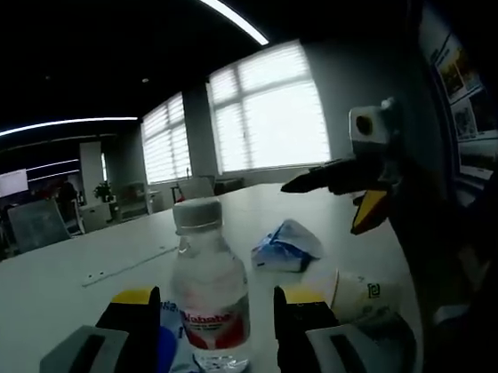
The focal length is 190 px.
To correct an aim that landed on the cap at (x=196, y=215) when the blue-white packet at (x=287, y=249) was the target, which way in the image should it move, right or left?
right

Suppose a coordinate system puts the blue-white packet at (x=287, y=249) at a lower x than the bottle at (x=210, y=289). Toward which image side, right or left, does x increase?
left

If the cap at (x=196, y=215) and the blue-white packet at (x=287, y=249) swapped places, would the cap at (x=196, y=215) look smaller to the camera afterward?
yes

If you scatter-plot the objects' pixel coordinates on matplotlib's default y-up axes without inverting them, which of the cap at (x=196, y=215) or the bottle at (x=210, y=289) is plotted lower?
the cap

